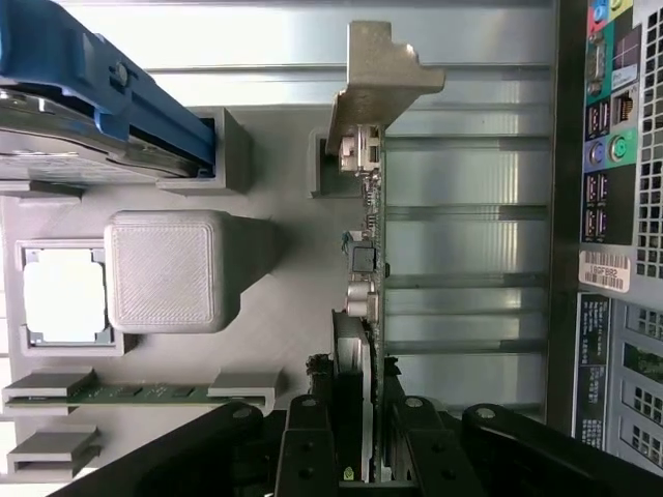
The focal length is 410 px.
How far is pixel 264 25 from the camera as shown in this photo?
229 millimetres

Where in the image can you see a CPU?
[62, 295]

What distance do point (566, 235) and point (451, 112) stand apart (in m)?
0.09

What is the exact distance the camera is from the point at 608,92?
196 mm

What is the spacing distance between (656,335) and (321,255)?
0.17m

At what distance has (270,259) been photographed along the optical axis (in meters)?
0.22

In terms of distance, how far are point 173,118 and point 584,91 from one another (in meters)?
0.20

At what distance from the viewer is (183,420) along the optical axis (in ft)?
0.78

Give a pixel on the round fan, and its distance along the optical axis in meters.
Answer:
(351, 353), 0.134 meters

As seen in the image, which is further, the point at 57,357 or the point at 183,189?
the point at 57,357

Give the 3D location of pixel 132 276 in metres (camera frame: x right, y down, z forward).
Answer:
(-0.045, 0.005, 0.093)

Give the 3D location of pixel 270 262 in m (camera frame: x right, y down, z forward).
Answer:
(-0.032, 0.005, 0.220)

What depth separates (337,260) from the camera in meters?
0.23

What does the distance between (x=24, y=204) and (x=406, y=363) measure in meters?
0.24

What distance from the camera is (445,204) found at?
0.24 m

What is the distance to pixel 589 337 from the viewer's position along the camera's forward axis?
8.83 inches

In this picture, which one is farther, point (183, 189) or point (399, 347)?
point (399, 347)

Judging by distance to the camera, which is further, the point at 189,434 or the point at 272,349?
the point at 272,349

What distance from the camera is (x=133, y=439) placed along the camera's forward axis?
240mm

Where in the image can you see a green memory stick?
[140,393]
